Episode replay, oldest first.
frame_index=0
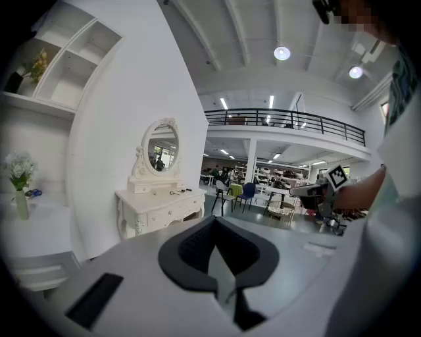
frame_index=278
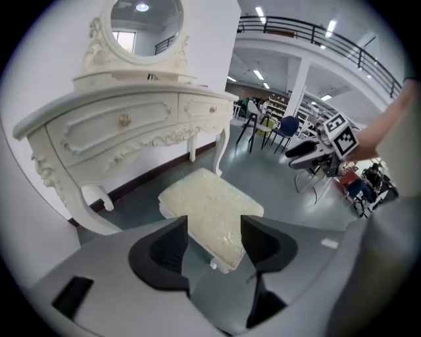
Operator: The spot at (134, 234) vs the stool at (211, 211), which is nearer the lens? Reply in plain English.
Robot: The spot at (134, 234) is nearer.
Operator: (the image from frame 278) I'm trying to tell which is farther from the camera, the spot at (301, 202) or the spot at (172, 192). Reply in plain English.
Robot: The spot at (301, 202) is further away.
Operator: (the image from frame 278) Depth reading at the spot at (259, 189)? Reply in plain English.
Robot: About 4 feet from the camera.
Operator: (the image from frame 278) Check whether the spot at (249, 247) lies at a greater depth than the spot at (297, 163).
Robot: nope
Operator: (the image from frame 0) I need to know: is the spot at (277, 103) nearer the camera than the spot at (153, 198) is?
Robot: nope
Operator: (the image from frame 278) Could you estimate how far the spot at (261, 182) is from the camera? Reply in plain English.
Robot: Somewhere near 4 feet.
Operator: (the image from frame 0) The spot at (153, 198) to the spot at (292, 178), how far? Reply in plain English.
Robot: Close to 13 feet.
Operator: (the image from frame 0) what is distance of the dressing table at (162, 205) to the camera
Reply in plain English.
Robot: Roughly 2 feet.
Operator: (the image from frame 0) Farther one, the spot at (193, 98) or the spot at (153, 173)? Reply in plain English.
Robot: The farther one is the spot at (193, 98).
